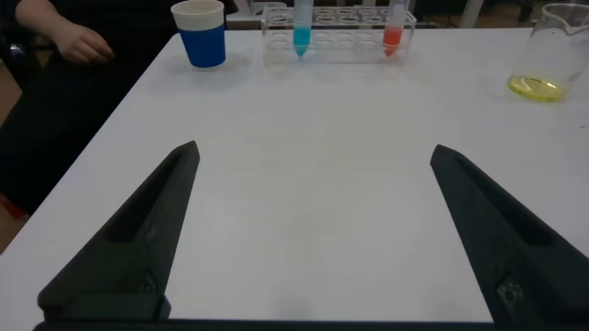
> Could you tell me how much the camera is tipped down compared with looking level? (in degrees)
around 45 degrees
